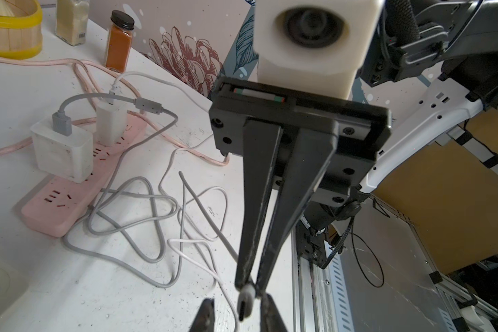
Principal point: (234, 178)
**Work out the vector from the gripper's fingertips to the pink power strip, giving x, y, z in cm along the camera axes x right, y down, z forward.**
(-20.1, -1.9, 16.5)

